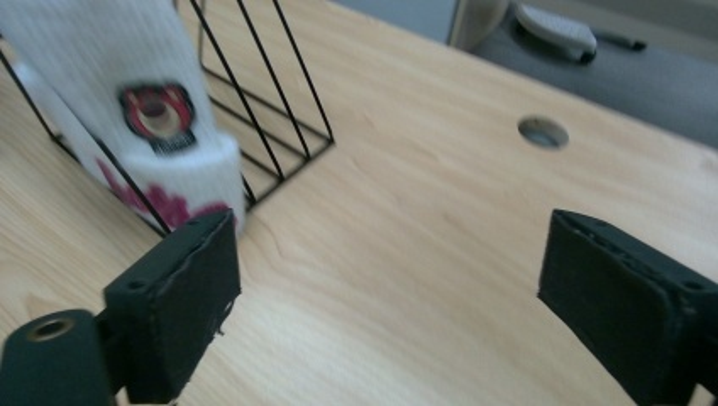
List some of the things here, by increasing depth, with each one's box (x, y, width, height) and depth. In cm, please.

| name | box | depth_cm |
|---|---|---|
| white sock | [0, 0, 244, 230] | 18.7 |
| black wire basket | [0, 0, 334, 235] | 38.2 |
| gray office chair | [515, 5, 130, 59] | 154.3 |

